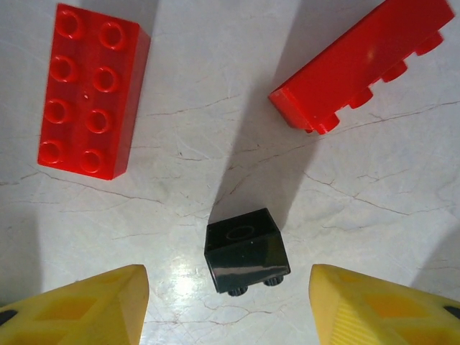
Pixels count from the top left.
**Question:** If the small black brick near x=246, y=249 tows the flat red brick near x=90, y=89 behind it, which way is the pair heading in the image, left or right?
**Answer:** Right.

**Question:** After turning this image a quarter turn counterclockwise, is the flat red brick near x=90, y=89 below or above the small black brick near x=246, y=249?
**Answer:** Below.

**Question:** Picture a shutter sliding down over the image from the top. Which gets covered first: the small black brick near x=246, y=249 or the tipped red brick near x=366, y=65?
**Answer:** The tipped red brick.

